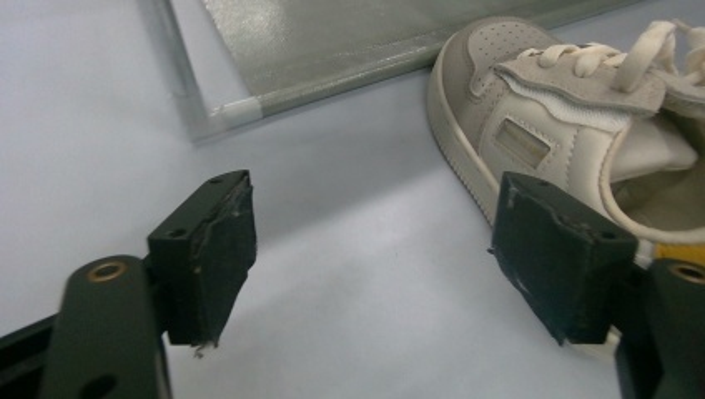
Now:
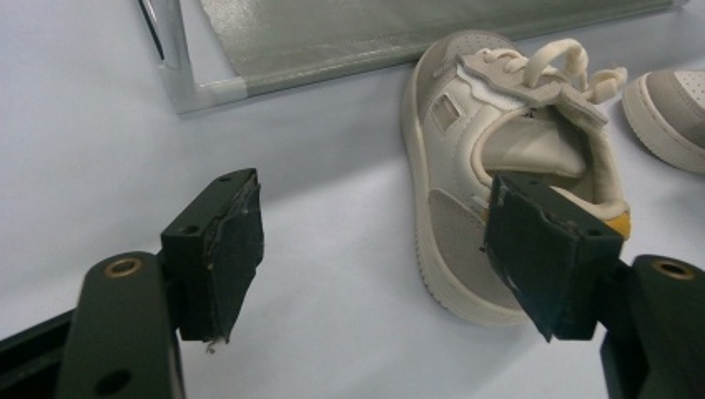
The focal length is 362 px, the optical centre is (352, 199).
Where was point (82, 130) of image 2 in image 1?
[97, 166]
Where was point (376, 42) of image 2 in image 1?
[400, 44]
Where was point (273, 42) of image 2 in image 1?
[289, 55]
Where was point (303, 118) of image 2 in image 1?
[323, 136]
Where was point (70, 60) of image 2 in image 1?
[86, 94]
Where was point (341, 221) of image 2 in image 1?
[368, 250]
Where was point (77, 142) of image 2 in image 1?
[92, 179]
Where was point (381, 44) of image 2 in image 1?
[406, 45]
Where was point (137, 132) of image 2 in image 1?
[151, 164]
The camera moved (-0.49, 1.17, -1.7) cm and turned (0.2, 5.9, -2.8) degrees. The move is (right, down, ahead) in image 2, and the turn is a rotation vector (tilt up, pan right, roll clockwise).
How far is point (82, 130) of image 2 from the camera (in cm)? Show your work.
Match in image 1: (97, 166)
Lens distortion: small
Corrected for the turn = (97, 166) rotated by (-0.2, -5.9, 2.8) degrees = (39, 150)
Shift in x = 39 - 82 = -43 px
Pixels from centre = 39 - 352 = -313 px
Depth = (focal length * move right - pixels from centre * move ahead) / shift = (362 * (-0.49) - (-313) * (-1.7)) / (-43) = (-177.38 - 532.1) / (-43) = -709.48 / (-43) = 16.5 cm
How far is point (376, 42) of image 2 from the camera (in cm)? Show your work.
Match in image 1: (400, 44)
Lens distortion: small
Corrected for the turn = (400, 44) rotated by (-0.2, -5.9, 2.8) degrees = (370, 49)
Shift in y = 49 - 42 = 7 px, too small to triangulate
Depth by eye: about 23.6 cm
